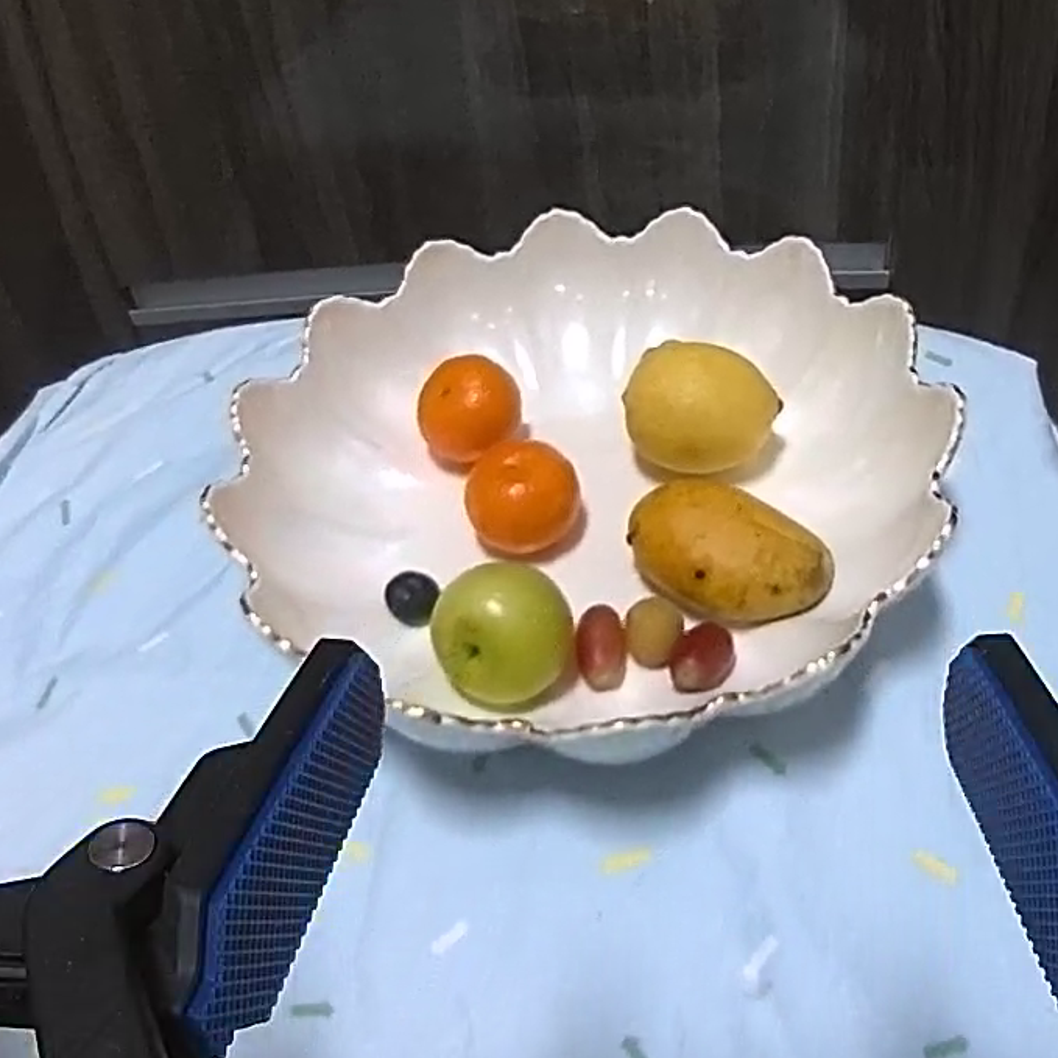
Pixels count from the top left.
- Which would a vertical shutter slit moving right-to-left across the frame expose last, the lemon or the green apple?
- the green apple
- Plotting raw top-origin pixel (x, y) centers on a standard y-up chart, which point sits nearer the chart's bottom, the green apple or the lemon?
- the lemon
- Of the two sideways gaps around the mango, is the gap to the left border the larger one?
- yes
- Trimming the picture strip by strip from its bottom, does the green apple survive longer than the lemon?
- no
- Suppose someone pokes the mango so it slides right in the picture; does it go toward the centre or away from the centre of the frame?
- away from the centre
